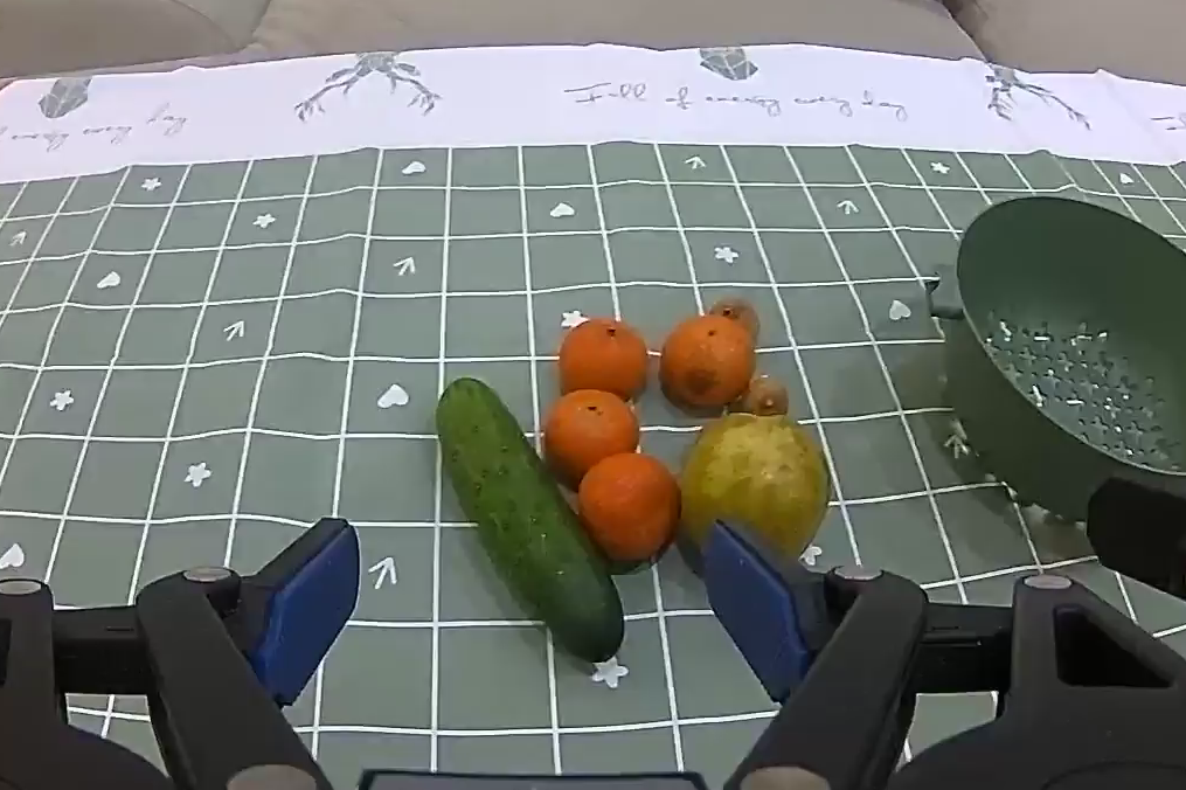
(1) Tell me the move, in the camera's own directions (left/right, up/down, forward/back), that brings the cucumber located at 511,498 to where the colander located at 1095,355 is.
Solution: 35.4 cm right, 5.4 cm up and 9.4 cm forward
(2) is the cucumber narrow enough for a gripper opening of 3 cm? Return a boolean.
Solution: false
